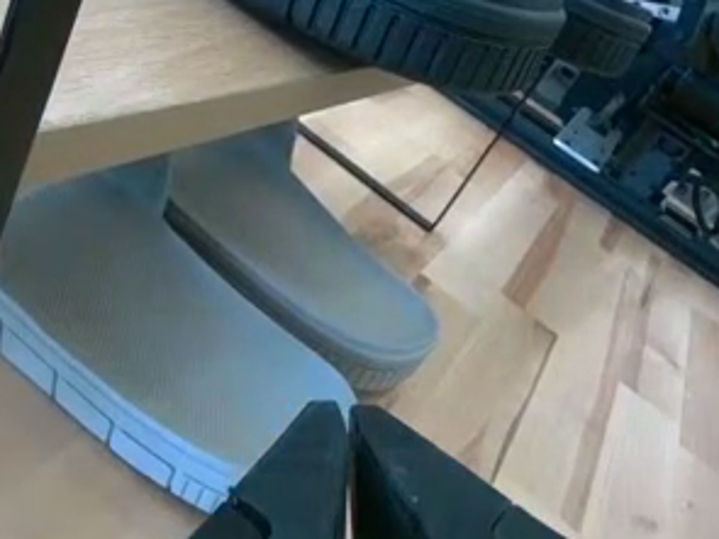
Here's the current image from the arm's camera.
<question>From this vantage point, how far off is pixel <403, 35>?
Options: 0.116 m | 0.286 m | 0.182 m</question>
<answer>0.182 m</answer>
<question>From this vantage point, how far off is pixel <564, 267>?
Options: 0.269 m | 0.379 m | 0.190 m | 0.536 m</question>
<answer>0.536 m</answer>
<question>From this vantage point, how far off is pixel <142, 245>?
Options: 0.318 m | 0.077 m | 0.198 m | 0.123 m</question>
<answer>0.318 m</answer>
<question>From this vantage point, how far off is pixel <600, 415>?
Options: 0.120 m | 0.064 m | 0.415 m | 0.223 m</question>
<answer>0.415 m</answer>
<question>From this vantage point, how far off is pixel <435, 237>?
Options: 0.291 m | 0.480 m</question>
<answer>0.480 m</answer>
